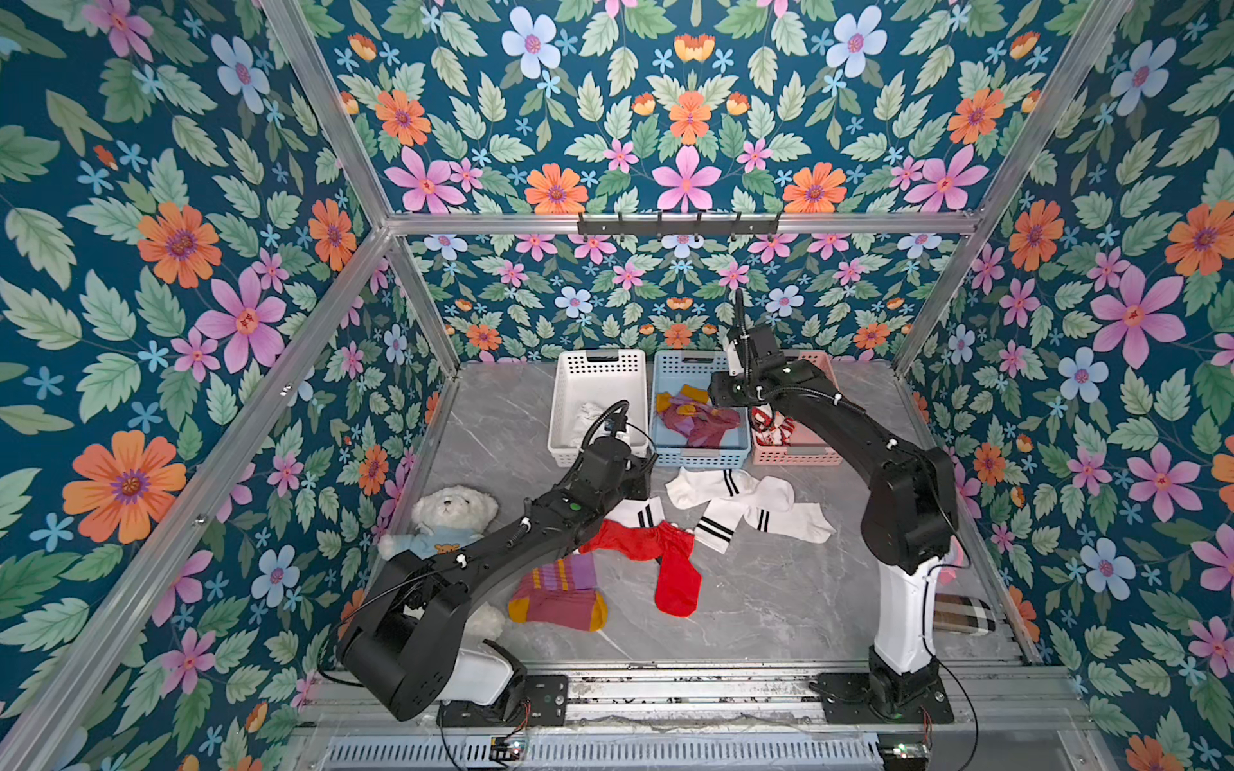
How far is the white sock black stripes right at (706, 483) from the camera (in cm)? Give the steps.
True size: about 16.8 cm
Edges: (667, 493), (744, 473)
Apparent size = sqrt((744 - 667)^2 + (493 - 473)^2) = 80 px
Focal length: about 470 px
Distance from the camera = focal length * true size / apparent size = 470 * 16.8 / 80 = 98.7 cm
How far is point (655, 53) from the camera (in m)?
0.73
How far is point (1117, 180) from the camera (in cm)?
69.0
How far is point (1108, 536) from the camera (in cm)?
71.5
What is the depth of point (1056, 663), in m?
0.80
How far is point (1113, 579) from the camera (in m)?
0.70
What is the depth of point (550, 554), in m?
0.58
